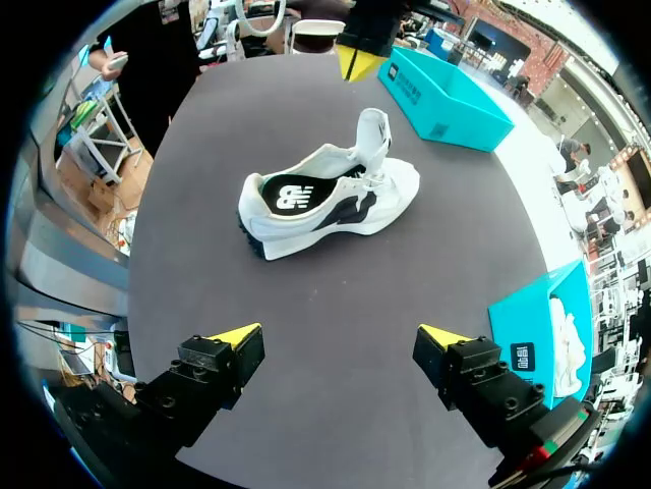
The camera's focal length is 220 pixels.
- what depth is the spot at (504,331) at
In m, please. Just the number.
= 0.281
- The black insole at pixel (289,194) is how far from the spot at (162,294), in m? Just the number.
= 0.257
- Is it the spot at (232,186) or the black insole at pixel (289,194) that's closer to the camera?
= black insole at pixel (289,194)
